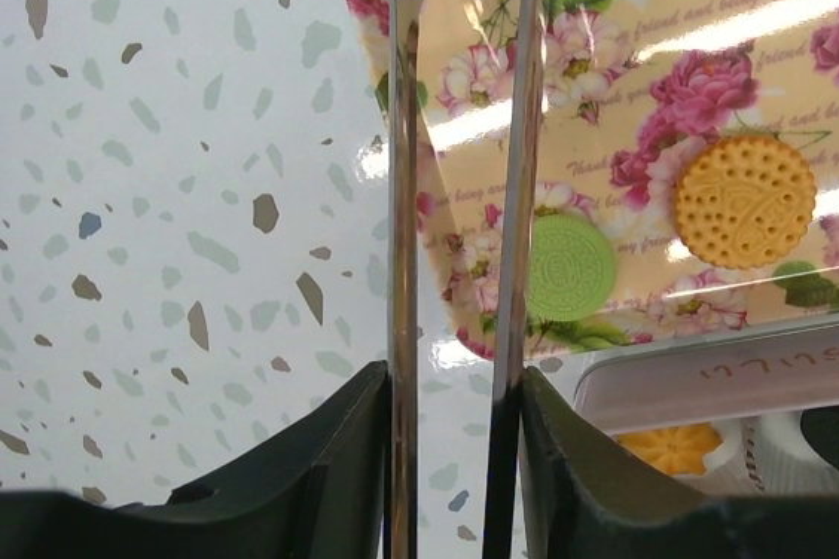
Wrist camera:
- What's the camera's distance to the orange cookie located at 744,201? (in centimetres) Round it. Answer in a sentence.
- The distance between the lens and the orange cookie located at 744,201 is 20 cm.
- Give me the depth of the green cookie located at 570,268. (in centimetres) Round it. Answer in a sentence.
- The camera sees the green cookie located at 570,268 at a depth of 23 cm.
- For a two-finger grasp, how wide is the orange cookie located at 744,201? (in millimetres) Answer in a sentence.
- The orange cookie located at 744,201 measures 46 mm across.
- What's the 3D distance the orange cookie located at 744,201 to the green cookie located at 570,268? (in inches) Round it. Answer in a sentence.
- Measured point to point, the orange cookie located at 744,201 and the green cookie located at 570,268 are 3 in apart.
